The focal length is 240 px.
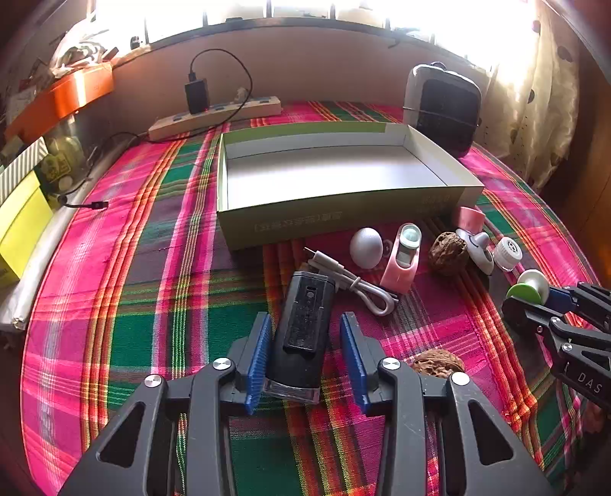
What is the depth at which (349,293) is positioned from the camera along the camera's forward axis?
0.142 meters

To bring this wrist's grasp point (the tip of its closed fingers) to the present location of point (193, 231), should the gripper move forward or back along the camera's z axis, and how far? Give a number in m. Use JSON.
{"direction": "forward", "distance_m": 0.043}

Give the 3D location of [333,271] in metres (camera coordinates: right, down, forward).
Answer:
(0.016, 0.007, 0.137)

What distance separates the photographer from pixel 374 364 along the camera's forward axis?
3.04 inches

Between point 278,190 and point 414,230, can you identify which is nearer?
point 414,230

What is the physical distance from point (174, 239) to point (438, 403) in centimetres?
19.7

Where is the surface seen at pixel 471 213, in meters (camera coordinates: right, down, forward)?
(0.127, -0.035, 0.146)

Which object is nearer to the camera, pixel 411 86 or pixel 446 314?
pixel 446 314

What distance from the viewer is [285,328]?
105 millimetres

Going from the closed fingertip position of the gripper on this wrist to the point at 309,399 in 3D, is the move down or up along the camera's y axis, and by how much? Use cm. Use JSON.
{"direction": "down", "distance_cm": 2.6}

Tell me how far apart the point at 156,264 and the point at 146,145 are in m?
0.335

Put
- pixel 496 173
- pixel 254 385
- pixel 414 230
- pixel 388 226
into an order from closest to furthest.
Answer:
pixel 254 385 < pixel 414 230 < pixel 388 226 < pixel 496 173

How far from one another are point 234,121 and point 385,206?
34.2cm

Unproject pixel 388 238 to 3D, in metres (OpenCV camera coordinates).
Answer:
(0.063, -0.016, 0.171)

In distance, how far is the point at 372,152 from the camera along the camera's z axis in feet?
0.862

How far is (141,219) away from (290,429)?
21.6 cm

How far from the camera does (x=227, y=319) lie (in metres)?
0.128

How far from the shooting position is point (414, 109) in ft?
0.798

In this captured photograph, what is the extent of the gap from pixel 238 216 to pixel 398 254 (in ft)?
0.329

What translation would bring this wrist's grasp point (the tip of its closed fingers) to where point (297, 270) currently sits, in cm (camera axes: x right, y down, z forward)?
(-0.5, -2.8, 2.1)

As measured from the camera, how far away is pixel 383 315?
12.9cm

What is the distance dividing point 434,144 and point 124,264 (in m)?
0.342

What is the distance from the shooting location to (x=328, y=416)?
0.314 ft

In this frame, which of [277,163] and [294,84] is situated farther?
[294,84]

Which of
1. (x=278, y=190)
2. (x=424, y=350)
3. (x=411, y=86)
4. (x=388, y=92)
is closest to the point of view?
(x=424, y=350)

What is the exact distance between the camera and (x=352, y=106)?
44.0 cm

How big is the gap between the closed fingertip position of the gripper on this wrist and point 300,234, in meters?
0.062
